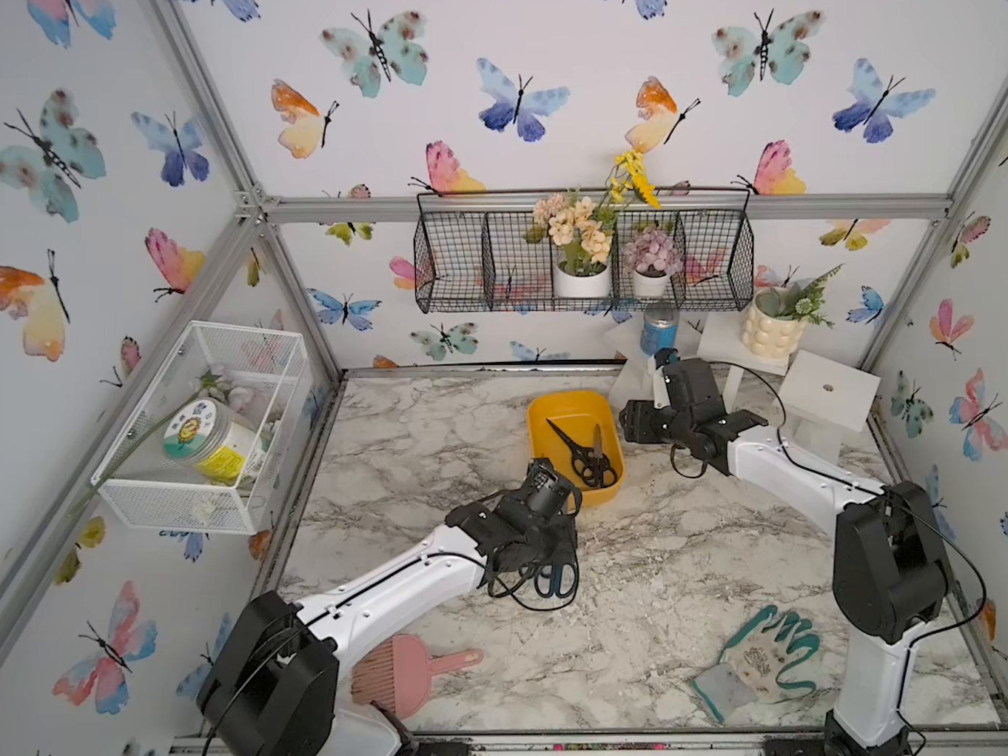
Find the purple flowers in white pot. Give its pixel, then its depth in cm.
(651, 256), 90.0 cm
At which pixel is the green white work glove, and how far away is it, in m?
(750, 667), 0.828 m
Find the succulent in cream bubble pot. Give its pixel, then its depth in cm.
(776, 319), 87.8 cm
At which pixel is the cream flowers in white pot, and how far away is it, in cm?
(580, 233), 82.3 cm
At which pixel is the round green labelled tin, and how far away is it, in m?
(203, 433), 0.645 m
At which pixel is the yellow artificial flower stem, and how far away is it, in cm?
(630, 174), 83.3 cm
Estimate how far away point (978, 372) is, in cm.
92.1
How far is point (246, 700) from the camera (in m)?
0.444
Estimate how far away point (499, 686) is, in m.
0.830
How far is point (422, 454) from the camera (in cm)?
109.8
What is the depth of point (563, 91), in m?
0.847
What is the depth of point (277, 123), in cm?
86.5
